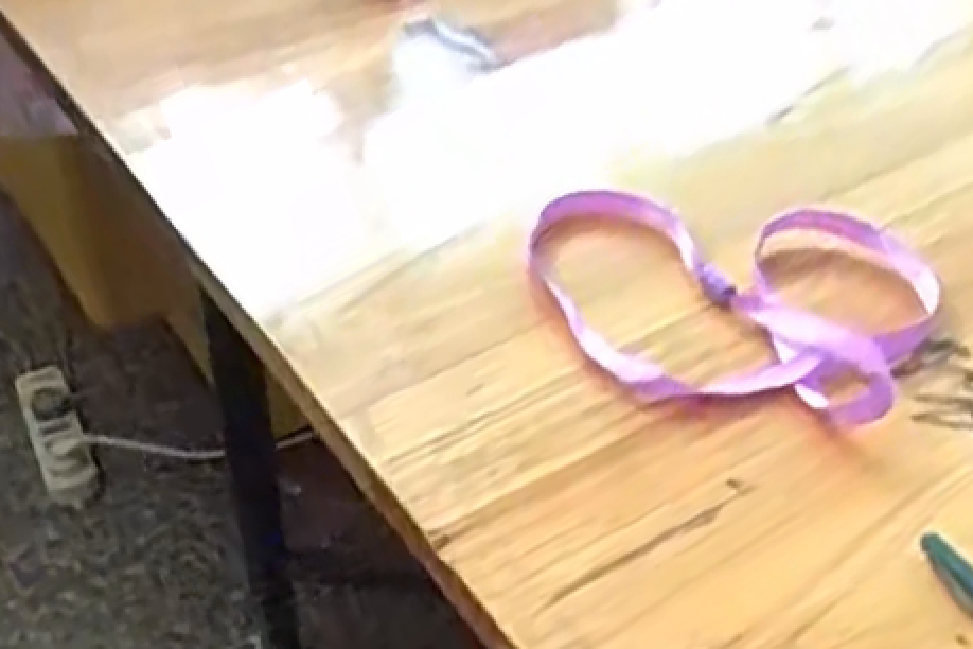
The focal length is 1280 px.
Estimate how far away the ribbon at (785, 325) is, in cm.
44.9
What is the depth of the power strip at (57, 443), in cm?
138.5
